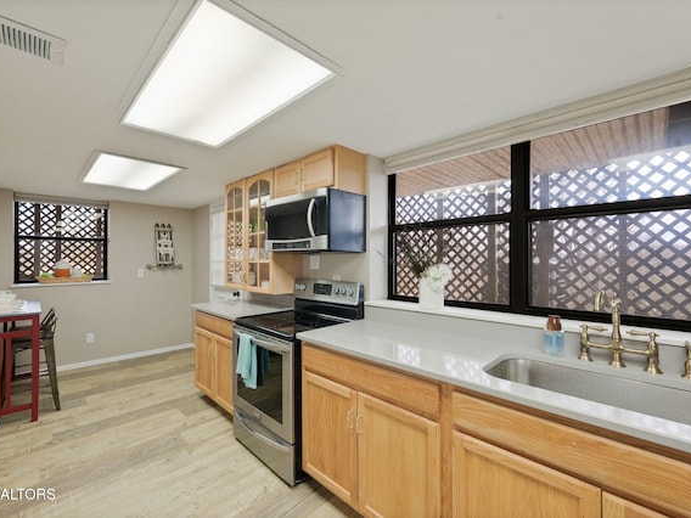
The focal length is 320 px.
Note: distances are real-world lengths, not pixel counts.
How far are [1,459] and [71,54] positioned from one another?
264cm

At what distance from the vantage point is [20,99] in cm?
150

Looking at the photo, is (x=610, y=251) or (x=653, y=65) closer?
(x=653, y=65)

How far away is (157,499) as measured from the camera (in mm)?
1752

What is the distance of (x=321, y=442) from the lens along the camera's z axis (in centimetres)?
177

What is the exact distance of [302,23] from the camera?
3.48 feet

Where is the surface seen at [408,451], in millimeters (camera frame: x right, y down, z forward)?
(272, 850, 1415)

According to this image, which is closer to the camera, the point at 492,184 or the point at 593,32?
the point at 593,32

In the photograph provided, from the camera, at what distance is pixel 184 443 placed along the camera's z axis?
2.30 metres

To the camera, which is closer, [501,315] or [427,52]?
[427,52]

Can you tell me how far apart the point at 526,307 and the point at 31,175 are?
4.25m

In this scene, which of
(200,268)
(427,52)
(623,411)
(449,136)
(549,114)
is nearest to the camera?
(623,411)

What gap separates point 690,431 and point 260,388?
1992 mm

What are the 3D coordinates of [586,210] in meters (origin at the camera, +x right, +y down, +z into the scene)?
(1.26, -0.25, 1.72)

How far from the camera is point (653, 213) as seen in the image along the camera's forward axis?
63.4 inches

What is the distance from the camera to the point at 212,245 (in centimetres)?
441

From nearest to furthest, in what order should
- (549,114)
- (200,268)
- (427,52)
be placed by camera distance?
1. (427,52)
2. (549,114)
3. (200,268)

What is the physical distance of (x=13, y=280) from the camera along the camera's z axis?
138 inches

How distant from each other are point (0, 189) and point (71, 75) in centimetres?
333

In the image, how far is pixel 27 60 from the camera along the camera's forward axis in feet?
3.97

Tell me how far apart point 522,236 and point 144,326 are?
4708mm

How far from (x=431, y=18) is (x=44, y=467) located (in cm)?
323

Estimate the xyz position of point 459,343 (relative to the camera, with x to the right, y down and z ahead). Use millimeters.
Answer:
(606, 454, 1734)
